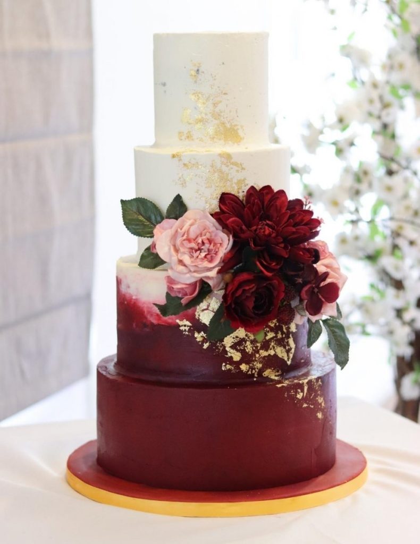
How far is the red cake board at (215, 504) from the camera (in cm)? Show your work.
Opposite edges: (66, 479), (366, 478)
True size ≈ 36.7 cm
Size in the image = √((366 - 66)² + (479 - 478)²) = 300 px
Focal length ≈ 1330 px
Depth = focal length · true size / size in the image = 1330 · 36.7 / 300 = 162.7 cm
